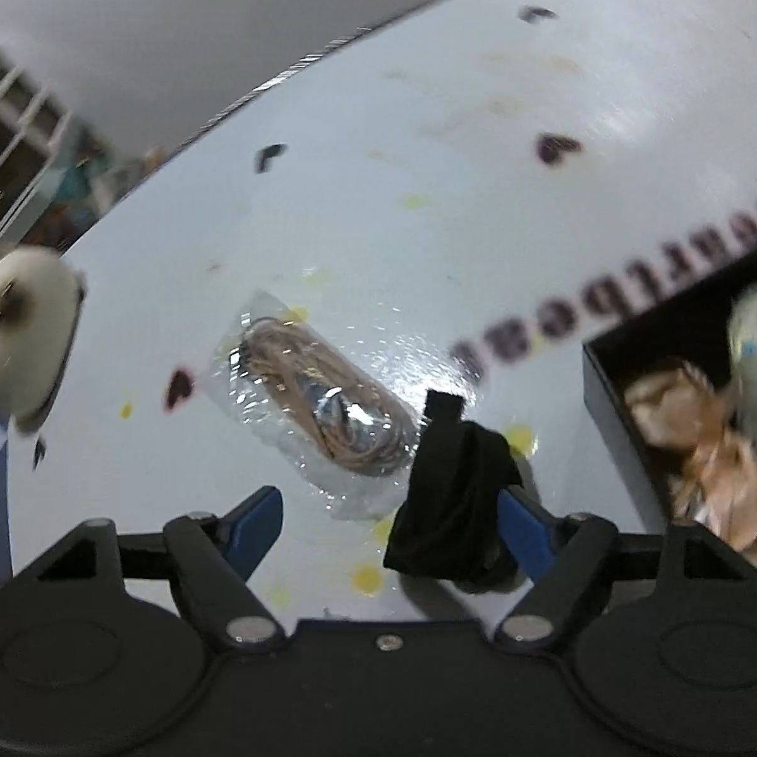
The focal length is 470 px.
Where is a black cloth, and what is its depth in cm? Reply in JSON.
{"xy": [444, 534], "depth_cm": 16.8}
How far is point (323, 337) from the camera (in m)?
0.267
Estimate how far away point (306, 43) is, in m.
0.829
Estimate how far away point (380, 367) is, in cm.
24.7
